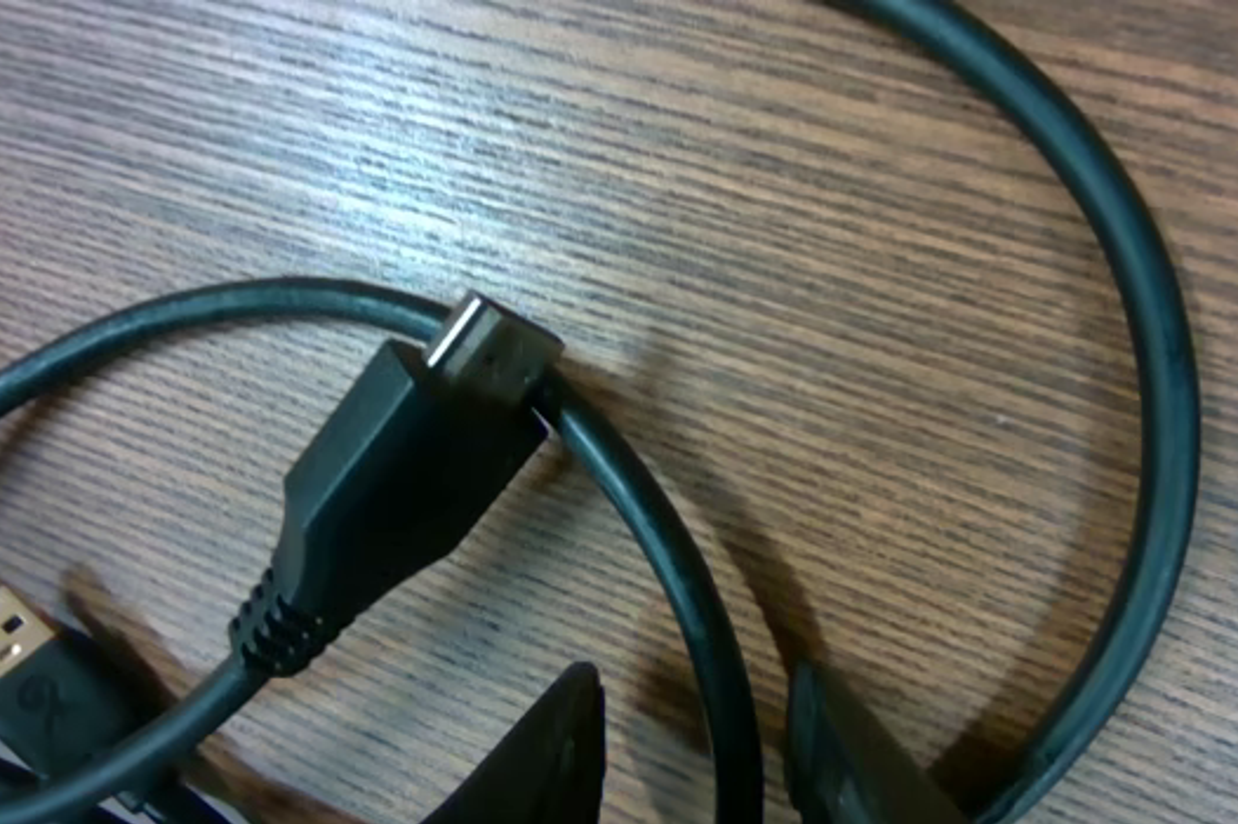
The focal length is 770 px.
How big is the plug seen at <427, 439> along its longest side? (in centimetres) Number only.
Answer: 5.2
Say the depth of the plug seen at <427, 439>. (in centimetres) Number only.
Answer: 8.2
